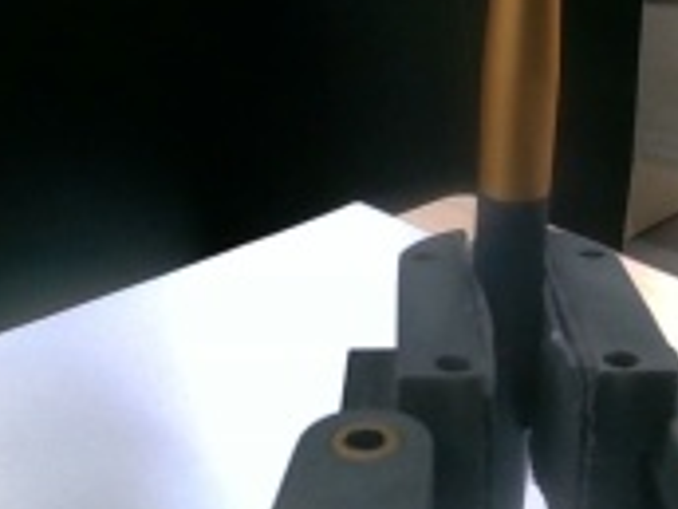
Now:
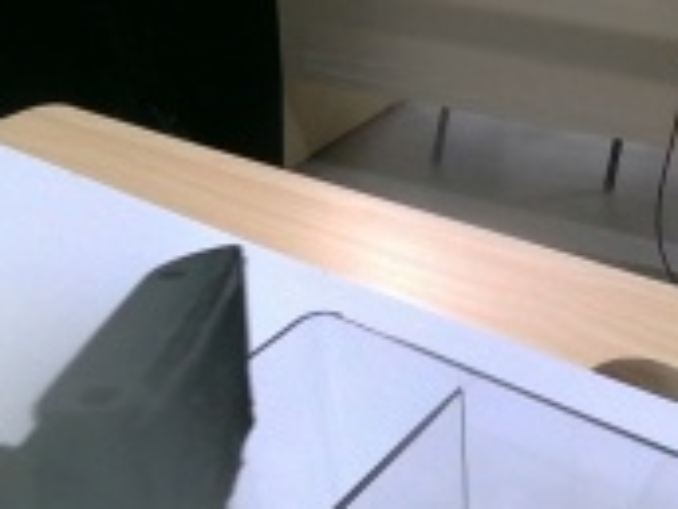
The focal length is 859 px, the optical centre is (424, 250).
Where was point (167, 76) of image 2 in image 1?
hidden
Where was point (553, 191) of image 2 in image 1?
out of view
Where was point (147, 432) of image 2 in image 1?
on the gripper
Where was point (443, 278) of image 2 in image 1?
out of view
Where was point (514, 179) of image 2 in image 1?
out of view
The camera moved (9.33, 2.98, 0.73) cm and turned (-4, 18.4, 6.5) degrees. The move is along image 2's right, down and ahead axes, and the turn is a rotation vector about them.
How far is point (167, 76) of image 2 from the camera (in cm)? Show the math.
Match in image 1: hidden, so can't triangulate
Depth by eye ≈ 151.8 cm
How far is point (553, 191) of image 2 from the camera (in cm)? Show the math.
Match in image 1: out of view, so can't triangulate
Depth by eye ≈ 187.0 cm
